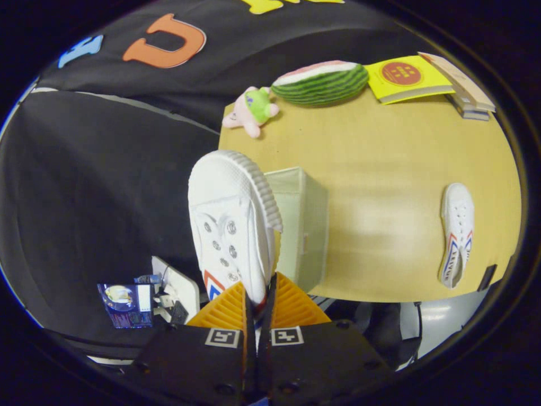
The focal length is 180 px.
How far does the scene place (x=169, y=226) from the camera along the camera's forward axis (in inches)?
36.77

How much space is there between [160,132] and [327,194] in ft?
2.918

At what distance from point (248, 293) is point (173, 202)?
985 millimetres

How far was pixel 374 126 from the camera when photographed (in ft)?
1.306

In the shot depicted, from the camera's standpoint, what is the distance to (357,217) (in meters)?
0.394

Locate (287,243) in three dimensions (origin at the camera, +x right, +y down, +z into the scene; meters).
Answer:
(0.046, 0.121, 0.467)

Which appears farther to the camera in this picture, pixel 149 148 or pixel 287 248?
pixel 149 148

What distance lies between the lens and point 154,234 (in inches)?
34.13

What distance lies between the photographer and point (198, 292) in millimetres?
682

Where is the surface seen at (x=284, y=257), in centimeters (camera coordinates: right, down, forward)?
(3.9, 16.4, 46.3)

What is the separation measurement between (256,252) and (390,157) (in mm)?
430

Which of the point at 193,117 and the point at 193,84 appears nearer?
the point at 193,84

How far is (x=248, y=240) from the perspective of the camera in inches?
4.16

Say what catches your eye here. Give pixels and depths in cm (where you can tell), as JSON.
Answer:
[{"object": "white canvas sneaker", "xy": [231, 225]}, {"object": "wooden table", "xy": [396, 146], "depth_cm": 36.0}]

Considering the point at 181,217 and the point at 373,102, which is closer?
the point at 373,102

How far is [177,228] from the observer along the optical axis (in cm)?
97.8

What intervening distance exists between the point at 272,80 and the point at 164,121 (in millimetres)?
603

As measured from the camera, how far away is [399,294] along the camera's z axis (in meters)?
0.293
